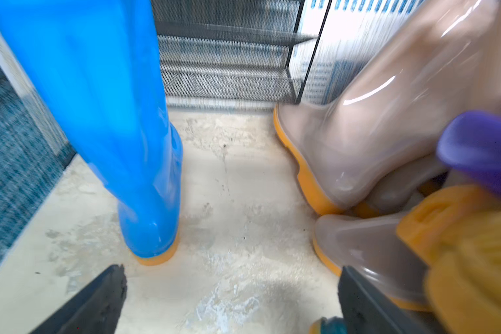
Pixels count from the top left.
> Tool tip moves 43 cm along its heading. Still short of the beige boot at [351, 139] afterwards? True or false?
false
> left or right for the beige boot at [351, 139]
right
